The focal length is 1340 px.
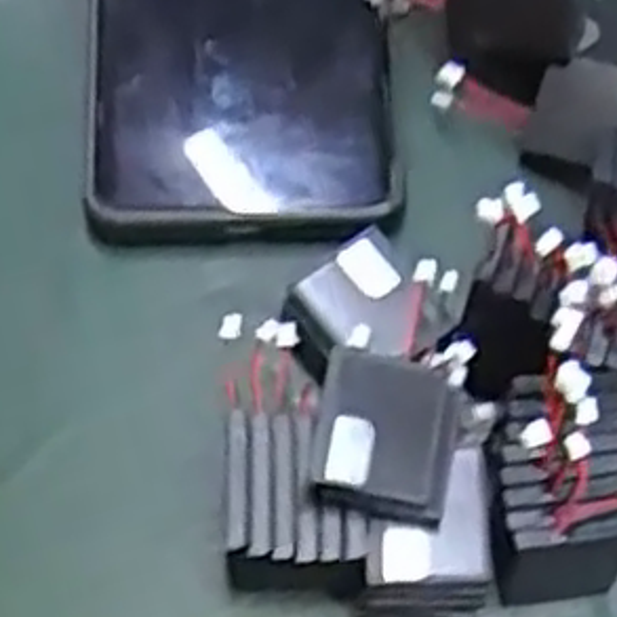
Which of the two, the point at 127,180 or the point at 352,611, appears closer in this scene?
the point at 352,611

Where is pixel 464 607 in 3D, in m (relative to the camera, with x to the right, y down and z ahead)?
(0.033, 0.063, 0.277)

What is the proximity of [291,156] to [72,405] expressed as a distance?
79mm

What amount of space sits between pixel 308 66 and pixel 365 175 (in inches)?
1.20

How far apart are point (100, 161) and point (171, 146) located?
1.8 centimetres

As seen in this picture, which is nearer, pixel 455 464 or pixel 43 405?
pixel 455 464

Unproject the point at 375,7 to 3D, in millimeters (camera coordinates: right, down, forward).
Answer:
(17, -75, 346)

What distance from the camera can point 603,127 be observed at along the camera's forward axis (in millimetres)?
323

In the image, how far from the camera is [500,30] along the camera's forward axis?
33.6 centimetres

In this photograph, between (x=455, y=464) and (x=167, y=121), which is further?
(x=167, y=121)

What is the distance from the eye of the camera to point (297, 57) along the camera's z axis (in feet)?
1.105

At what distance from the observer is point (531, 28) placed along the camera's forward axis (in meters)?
0.330

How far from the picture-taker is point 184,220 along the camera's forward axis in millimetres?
324

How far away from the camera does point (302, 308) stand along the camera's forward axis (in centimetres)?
30.3

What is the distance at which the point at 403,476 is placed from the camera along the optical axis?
268 millimetres

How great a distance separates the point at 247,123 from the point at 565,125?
0.077 metres

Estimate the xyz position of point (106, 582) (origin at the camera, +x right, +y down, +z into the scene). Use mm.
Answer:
(-44, 60, 292)

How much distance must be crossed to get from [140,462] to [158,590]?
1.26 inches

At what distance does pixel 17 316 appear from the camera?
327mm

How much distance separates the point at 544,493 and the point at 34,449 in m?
0.118

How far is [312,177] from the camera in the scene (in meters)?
0.329
